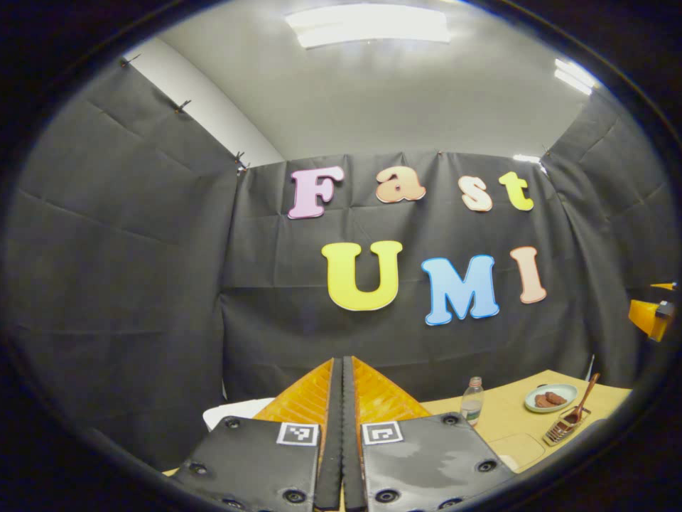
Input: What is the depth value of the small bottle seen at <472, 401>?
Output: Roughly 41.2 centimetres
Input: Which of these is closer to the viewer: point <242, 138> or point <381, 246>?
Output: Point <381, 246>
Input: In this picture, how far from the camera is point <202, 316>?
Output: Roughly 87.9 centimetres
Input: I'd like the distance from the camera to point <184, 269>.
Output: Roughly 82.8 centimetres
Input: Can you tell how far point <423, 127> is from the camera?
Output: Roughly 207.9 centimetres
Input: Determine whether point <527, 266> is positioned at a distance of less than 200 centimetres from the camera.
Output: Yes
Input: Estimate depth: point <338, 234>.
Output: Roughly 102.7 centimetres
